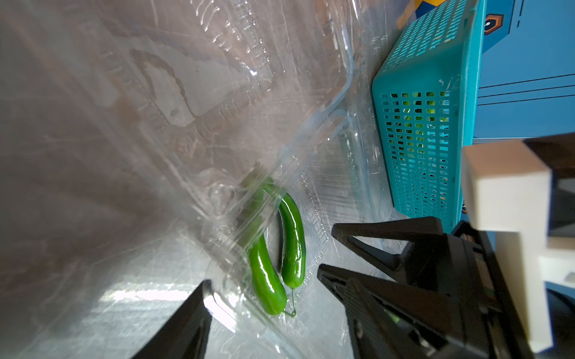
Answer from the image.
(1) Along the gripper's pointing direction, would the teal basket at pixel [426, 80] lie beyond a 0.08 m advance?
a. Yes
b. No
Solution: a. Yes
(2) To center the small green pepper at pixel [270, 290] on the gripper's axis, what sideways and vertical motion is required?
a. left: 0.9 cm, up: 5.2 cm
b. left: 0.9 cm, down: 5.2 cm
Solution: b. left: 0.9 cm, down: 5.2 cm
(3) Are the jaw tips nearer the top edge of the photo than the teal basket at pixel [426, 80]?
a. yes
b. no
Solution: b. no
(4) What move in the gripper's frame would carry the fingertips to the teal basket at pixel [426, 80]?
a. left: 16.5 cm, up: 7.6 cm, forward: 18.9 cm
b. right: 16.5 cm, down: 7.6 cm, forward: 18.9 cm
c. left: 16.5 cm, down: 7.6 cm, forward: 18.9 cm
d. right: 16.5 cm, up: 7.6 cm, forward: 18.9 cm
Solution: d. right: 16.5 cm, up: 7.6 cm, forward: 18.9 cm
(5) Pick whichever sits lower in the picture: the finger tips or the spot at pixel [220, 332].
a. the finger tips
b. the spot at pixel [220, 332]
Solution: b. the spot at pixel [220, 332]
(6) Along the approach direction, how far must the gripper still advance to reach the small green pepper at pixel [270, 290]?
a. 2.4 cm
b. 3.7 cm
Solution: b. 3.7 cm
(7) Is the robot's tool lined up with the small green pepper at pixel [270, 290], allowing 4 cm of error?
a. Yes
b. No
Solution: b. No
